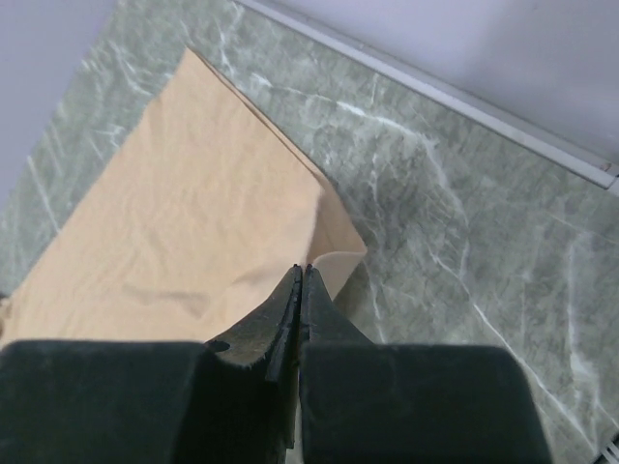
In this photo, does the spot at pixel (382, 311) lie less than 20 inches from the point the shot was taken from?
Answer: yes
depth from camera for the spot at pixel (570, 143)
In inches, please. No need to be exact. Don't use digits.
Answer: eleven inches
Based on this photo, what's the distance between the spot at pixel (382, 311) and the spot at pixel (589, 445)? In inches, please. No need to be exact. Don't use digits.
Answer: six inches
